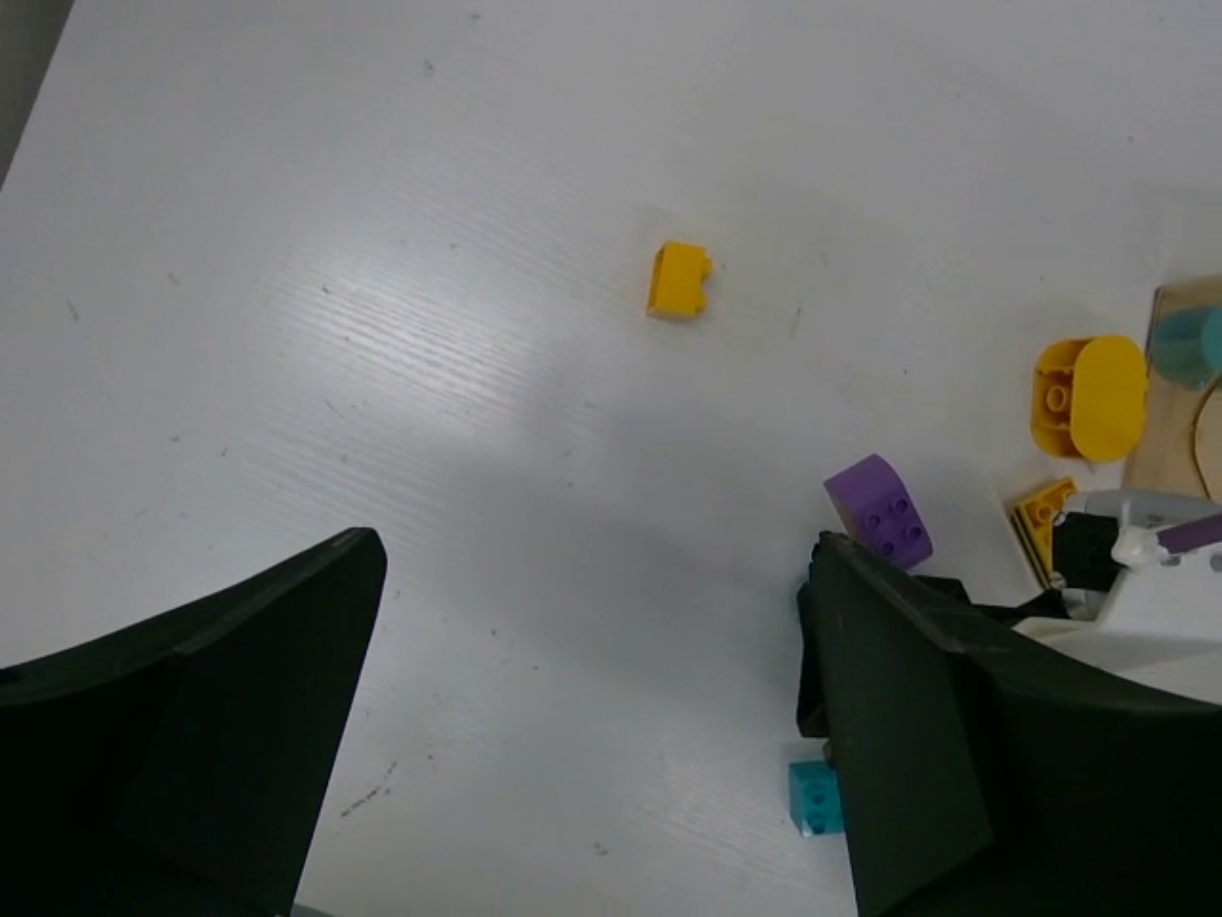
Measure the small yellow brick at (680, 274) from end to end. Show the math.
True span ~ 3.5 cm
Opposite edges: (674, 318), (686, 243)
Span in the image = sqrt((686 - 674)**2 + (318 - 243)**2) = 76 px
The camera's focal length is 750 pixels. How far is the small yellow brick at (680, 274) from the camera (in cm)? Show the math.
Depth = focal length * true span / span in the image = 750 * 3.5 / 76 = 34.5 cm
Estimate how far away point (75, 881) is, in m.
0.073
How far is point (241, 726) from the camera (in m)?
0.098
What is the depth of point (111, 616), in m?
0.361
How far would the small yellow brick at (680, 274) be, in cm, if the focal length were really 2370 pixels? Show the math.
Depth = focal length * true span / span in the image = 2370 * 3.5 / 76 = 109.1 cm
